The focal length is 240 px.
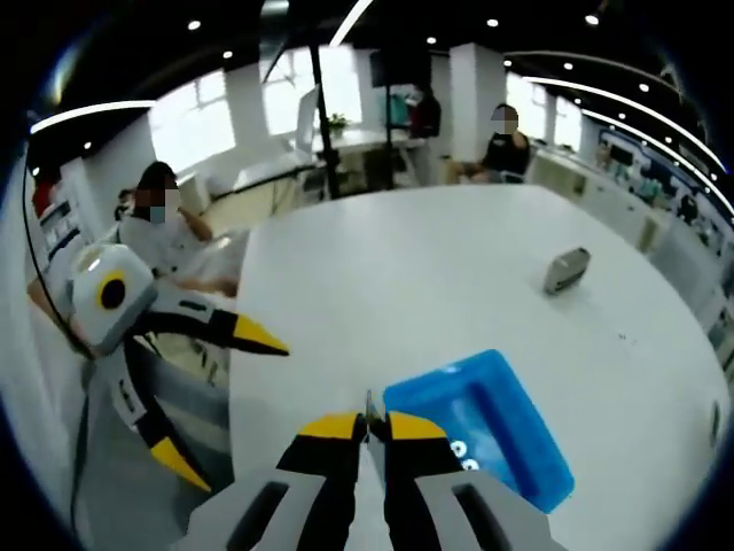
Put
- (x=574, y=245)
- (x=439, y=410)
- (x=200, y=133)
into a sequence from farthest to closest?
(x=200, y=133), (x=574, y=245), (x=439, y=410)

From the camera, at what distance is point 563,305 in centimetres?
31.2

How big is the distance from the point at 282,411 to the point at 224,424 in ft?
0.28

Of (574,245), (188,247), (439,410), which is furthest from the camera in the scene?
(188,247)

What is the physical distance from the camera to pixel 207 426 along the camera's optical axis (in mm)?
206

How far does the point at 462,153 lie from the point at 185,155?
14.826ft

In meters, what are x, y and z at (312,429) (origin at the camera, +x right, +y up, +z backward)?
(-0.022, -0.051, -0.080)

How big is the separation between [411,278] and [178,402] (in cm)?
37.0

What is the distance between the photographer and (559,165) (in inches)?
75.38

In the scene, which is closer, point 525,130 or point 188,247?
point 188,247

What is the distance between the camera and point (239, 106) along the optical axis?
2.49 meters

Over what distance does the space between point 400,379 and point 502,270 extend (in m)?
0.28

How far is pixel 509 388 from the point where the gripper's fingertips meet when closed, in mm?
141

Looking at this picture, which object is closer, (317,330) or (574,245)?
(317,330)

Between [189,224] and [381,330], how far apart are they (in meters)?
1.09

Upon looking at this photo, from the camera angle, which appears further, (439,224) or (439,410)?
(439,224)

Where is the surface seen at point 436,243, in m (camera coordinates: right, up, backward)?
(0.130, 0.097, -0.456)

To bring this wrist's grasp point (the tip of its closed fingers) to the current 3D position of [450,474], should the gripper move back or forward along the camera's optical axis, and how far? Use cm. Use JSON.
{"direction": "back", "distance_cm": 7.3}

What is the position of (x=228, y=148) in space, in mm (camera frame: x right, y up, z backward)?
(-2237, 2304, -2887)

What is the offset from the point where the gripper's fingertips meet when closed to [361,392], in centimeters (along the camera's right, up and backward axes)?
(-1.3, -4.4, -12.3)

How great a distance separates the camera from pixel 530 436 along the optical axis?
156mm

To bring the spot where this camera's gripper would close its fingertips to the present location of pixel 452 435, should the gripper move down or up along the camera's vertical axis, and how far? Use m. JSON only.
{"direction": "down", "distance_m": 0.077}

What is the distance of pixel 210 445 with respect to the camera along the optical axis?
0.648 ft

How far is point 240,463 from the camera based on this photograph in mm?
183

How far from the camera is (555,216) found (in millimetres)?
574

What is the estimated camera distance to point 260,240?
1.709ft

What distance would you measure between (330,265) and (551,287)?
15.08 inches
